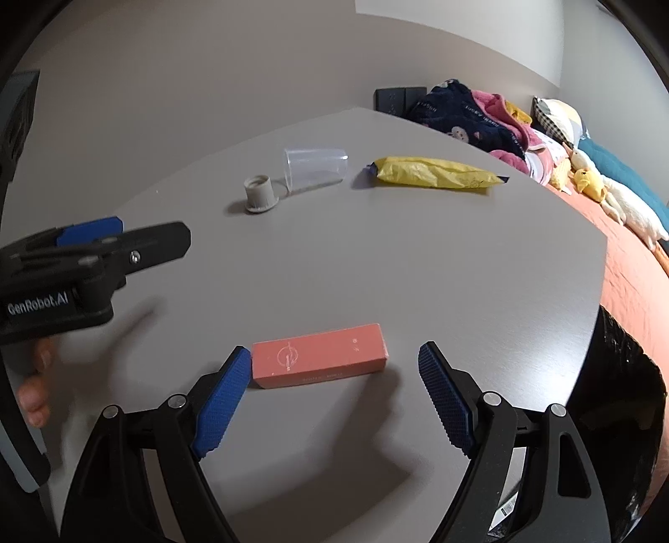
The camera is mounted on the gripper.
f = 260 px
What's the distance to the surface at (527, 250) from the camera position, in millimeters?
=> Close to 175 millimeters.
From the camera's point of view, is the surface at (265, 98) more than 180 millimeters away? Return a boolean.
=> True
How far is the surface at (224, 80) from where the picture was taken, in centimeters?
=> 26.8 centimeters from the camera.
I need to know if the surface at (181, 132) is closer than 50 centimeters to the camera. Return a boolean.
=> True
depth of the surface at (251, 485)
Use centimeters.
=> Its depth is about 9.4 centimeters.
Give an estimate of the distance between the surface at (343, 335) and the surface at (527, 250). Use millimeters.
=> 178 millimeters or so.
